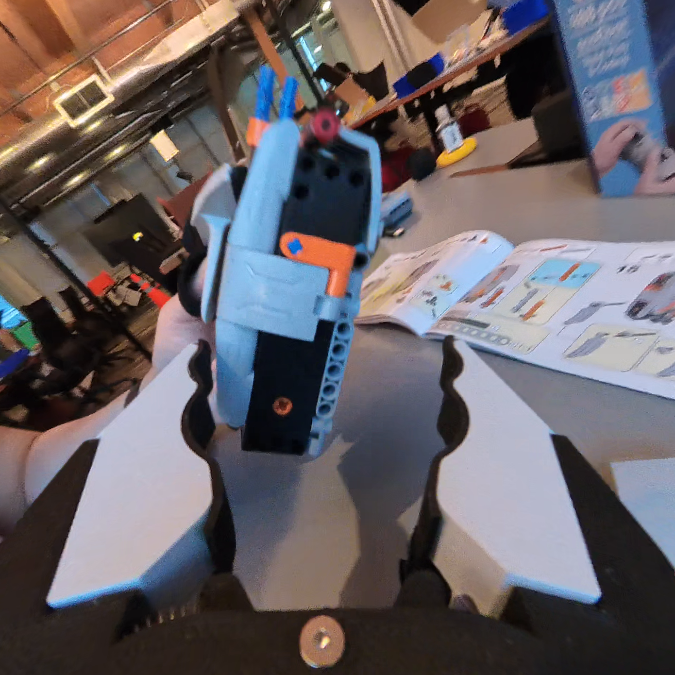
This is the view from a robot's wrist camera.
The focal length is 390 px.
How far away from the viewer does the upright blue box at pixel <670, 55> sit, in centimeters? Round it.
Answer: The distance between the lens and the upright blue box at pixel <670, 55> is 26 cm.
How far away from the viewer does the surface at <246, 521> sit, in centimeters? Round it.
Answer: The distance between the lens and the surface at <246, 521> is 26 cm.
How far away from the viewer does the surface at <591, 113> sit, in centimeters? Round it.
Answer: The distance between the lens and the surface at <591, 113> is 32 cm.
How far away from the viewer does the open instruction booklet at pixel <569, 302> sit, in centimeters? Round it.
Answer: The distance between the lens and the open instruction booklet at pixel <569, 302> is 26 cm.
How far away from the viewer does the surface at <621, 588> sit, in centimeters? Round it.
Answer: The distance between the lens and the surface at <621, 588> is 6 cm.
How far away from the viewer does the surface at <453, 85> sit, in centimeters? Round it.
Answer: The distance between the lens and the surface at <453, 85> is 273 cm.
